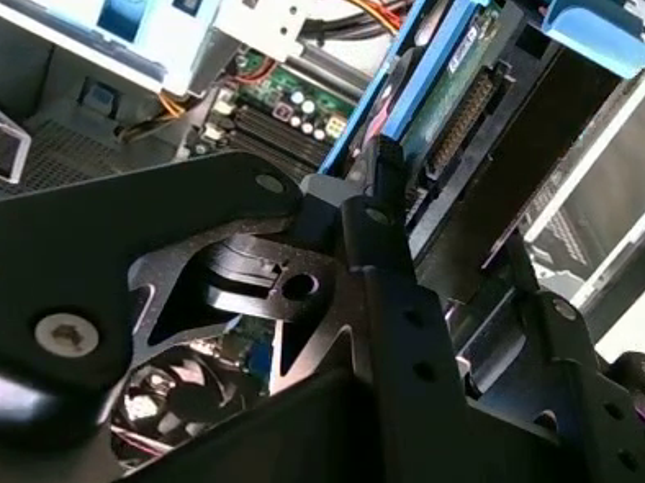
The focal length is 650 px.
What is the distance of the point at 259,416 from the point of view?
0.249 ft

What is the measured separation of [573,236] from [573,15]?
300 mm

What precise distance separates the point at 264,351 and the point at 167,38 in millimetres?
329

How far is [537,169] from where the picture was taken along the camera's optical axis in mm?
133

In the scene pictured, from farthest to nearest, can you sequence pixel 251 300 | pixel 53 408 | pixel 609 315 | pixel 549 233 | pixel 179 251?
pixel 549 233 > pixel 609 315 > pixel 251 300 > pixel 179 251 > pixel 53 408

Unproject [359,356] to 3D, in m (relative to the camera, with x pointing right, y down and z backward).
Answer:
(0.005, 0.015, -0.087)

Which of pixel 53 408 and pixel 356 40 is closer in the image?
pixel 53 408

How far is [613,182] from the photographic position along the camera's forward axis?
1.303 ft

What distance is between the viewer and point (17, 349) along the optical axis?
0.224 ft

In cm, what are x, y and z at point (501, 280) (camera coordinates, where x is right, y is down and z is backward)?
(3.8, 0.8, -13.6)

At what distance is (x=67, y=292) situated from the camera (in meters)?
0.077

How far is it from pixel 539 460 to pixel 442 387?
0.018m

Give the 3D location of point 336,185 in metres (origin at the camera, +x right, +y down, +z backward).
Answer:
(0.003, -0.011, -0.133)

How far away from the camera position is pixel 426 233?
13.9 cm

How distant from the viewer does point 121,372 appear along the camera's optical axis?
71 mm

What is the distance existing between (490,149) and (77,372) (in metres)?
0.094

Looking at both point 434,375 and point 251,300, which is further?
point 251,300

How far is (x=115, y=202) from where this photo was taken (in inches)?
3.68

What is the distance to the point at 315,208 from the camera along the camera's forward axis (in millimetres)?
123

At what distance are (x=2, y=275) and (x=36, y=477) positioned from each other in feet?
0.073

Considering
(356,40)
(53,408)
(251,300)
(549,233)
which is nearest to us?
(53,408)

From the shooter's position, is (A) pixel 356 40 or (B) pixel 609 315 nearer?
(B) pixel 609 315

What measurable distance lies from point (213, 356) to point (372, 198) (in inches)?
16.56
